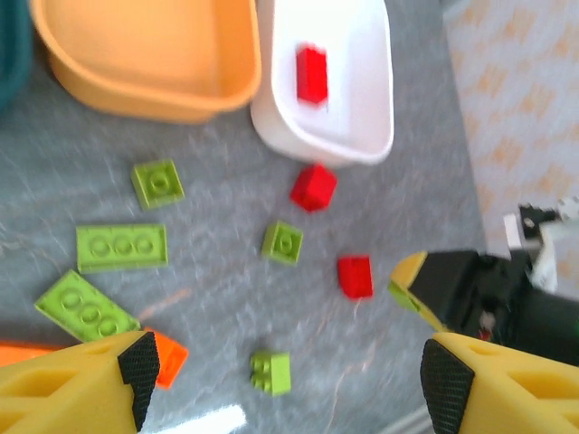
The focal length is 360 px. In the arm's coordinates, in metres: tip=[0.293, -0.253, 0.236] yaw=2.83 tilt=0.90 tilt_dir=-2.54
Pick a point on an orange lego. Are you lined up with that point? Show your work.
Orange lego: pixel (174, 354)
Going straight down, the gripper lands at: (118, 316)
Offset right in the picture ~ 0.041 m
Offset up in the picture ~ -0.031 m
Picture right, in the arm's axes = (cos(yaw), sin(yaw)) = (cos(2.83), sin(2.83)) = (-0.952, 0.307)
Picture up, in the arm's axes = (-sin(yaw), cos(yaw)) = (-0.307, -0.952)
Move = offset right * picture right + offset up * picture up = 0.041 * (-0.952, 0.307) + (-0.031) * (-0.307, -0.952) = (-0.030, 0.042) m
Goal = tip + move = (0.293, -0.253) + (-0.030, 0.042) = (0.263, -0.211) m
Distance to move = sqrt((-0.030)**2 + 0.042**2) = 0.052 m
Lined up (within 0.02 m)? 0.052 >= 0.02, so no
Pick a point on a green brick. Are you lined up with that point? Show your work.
Green brick: pixel (73, 303)
Going straight down, the gripper lands at: (118, 316)
Offset right in the picture ~ -0.029 m
Offset up in the picture ~ 0.009 m
Picture right, in the arm's axes = (cos(yaw), sin(yaw)) = (cos(2.83), sin(2.83)) = (-0.952, 0.307)
Picture up, in the arm's axes = (-sin(yaw), cos(yaw)) = (-0.307, -0.952)
Move = offset right * picture right + offset up * picture up = -0.029 * (-0.952, 0.307) + 0.009 * (-0.307, -0.952) = (0.025, -0.017) m
Goal = tip + move = (0.293, -0.253) + (0.025, -0.017) = (0.318, -0.270) m
Distance to move = sqrt(0.025**2 + (-0.017)**2) = 0.030 m
Lined up (within 0.02 m)? 0.030 >= 0.02, so no
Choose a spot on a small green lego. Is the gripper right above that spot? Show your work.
Small green lego: pixel (282, 243)
Going straight down, the gripper lands at: (118, 316)
Offset right in the picture ~ 0.145 m
Offset up in the picture ~ 0.063 m
Picture right, in the arm's axes = (cos(yaw), sin(yaw)) = (cos(2.83), sin(2.83)) = (-0.952, 0.307)
Picture up, in the arm's axes = (-sin(yaw), cos(yaw)) = (-0.307, -0.952)
Move = offset right * picture right + offset up * picture up = 0.145 * (-0.952, 0.307) + 0.063 * (-0.307, -0.952) = (-0.157, -0.015) m
Goal = tip + move = (0.293, -0.253) + (-0.157, -0.015) = (0.136, -0.268) m
Distance to move = sqrt((-0.157)**2 + (-0.015)**2) = 0.158 m
Lined up (within 0.02 m)? 0.158 >= 0.02, so no
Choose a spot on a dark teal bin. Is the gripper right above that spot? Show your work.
Dark teal bin: pixel (14, 18)
Going straight down, the gripper lands at: (118, 316)
Offset right in the picture ~ -0.082 m
Offset up in the picture ~ 0.180 m
Picture right, in the arm's axes = (cos(yaw), sin(yaw)) = (cos(2.83), sin(2.83)) = (-0.952, 0.307)
Picture up, in the arm's axes = (-sin(yaw), cos(yaw)) = (-0.307, -0.952)
Move = offset right * picture right + offset up * picture up = -0.082 * (-0.952, 0.307) + 0.180 * (-0.307, -0.952) = (0.023, -0.197) m
Goal = tip + move = (0.293, -0.253) + (0.023, -0.197) = (0.316, -0.450) m
Distance to move = sqrt(0.023**2 + (-0.197)**2) = 0.198 m
Lined up (within 0.02 m)? 0.198 >= 0.02, so no
